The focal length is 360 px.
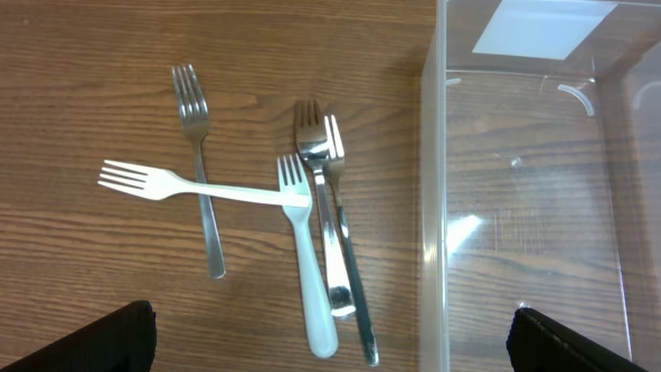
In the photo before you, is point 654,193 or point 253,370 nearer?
point 253,370

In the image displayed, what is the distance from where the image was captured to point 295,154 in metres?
0.313

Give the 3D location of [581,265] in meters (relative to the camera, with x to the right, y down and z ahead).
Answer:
(0.204, 0.065, 0.290)

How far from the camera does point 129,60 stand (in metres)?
0.342

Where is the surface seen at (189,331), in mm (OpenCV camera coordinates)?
(-110, 113, 280)

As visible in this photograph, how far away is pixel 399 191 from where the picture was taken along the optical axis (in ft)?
1.008

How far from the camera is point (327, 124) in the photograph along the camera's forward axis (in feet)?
1.051

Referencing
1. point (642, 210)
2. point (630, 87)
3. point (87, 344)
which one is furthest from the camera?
point (630, 87)

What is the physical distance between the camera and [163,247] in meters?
0.297

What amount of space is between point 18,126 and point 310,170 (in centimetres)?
26.6

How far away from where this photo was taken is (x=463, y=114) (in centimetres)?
32.4

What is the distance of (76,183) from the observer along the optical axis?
31.2 centimetres

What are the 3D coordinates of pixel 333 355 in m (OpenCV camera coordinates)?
(0.003, 0.130, 0.275)

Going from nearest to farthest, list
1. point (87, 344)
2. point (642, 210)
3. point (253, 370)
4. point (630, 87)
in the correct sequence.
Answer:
point (87, 344)
point (253, 370)
point (642, 210)
point (630, 87)

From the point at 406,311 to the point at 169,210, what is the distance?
211 mm

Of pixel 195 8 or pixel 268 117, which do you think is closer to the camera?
pixel 268 117

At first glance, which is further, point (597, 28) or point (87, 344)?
point (597, 28)

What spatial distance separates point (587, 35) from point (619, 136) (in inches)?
3.90

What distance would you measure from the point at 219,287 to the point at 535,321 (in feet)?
0.824

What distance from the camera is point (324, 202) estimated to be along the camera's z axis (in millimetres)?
302

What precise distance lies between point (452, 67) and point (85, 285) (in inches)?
14.32

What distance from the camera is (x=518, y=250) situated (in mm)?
293

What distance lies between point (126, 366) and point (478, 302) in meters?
0.264
